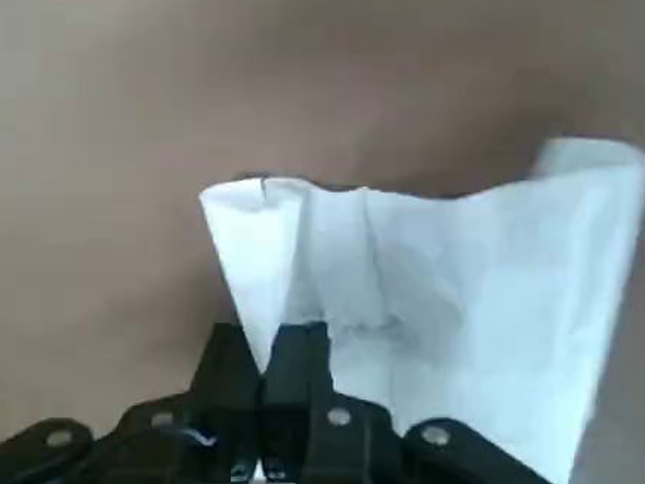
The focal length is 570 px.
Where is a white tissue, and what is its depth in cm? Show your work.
Location: (468, 308)
Endpoints: (206, 216), (615, 321)
Apparent size = √((615 − 206)² + (321 − 216)²) = 422 px
Real size ≈ 11.2 cm
Distance from the camera = focal length × real size / apparent size = 570 × 11.2 / 422 = 15.1 cm
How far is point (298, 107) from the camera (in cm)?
14.4
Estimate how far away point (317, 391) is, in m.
0.112
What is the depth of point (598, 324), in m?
0.148
